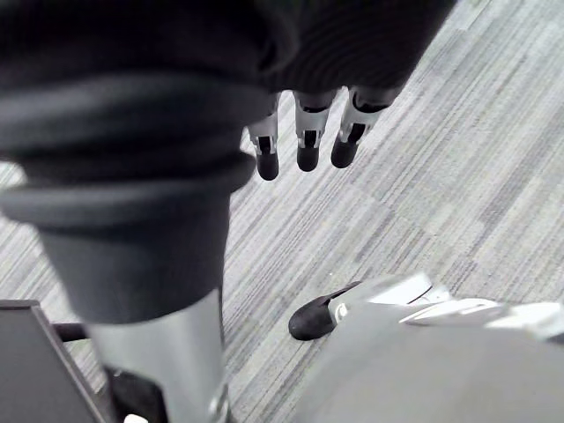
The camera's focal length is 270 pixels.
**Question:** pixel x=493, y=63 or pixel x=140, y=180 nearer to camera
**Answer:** Pixel x=140, y=180.

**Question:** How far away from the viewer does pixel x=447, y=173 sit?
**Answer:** 61.3 centimetres.

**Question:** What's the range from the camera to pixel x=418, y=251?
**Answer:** 58.7 centimetres.

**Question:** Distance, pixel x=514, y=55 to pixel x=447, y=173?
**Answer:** 35.1 centimetres.

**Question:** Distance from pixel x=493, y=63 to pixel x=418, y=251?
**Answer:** 50.7 centimetres.

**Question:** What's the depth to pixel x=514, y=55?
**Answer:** 63.6 centimetres.

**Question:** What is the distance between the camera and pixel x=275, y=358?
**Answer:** 59.1 centimetres.

